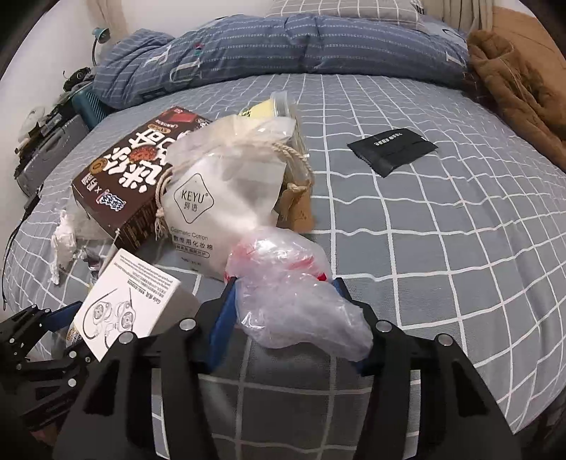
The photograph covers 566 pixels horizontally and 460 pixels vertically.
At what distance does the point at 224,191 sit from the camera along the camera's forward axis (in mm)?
123

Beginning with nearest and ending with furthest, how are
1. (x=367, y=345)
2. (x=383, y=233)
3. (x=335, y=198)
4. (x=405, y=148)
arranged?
1. (x=367, y=345)
2. (x=383, y=233)
3. (x=335, y=198)
4. (x=405, y=148)

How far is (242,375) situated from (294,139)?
0.142m

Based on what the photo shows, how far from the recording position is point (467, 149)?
0.223m

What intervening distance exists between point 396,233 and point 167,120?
0.247 metres

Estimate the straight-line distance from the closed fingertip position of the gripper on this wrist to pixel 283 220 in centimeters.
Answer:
4.5

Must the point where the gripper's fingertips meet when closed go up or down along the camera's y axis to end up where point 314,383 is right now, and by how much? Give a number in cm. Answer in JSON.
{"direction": "down", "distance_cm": 4.5}

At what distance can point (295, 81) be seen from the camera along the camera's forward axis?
50.4 centimetres

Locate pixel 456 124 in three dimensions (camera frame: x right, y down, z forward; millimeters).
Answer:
(315, -200, 280)

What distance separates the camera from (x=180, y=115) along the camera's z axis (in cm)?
19.5

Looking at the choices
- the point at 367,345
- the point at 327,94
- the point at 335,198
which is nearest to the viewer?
the point at 367,345

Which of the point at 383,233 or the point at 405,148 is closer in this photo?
the point at 383,233

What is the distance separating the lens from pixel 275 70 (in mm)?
559

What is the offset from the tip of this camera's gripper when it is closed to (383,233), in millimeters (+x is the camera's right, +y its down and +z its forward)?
(73, -35, 29)

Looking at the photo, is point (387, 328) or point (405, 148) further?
point (405, 148)

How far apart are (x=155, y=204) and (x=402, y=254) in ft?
0.623

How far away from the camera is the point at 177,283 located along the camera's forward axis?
99 mm

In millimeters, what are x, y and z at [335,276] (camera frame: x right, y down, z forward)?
(31, 30, 138)

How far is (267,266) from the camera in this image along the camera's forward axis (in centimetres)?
10.7

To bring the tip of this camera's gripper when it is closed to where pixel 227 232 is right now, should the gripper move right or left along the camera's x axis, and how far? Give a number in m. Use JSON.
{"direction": "left", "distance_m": 0.037}

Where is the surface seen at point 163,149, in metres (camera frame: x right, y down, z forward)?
(-0.112, -0.073, 0.164)

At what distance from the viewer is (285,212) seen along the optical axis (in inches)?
5.40

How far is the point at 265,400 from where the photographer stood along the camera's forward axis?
0.296 ft

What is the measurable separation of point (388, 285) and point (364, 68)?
26.91 inches

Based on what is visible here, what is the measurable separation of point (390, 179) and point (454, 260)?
3.96 inches

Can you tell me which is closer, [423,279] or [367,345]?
[367,345]

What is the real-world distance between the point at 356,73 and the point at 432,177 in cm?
55.8
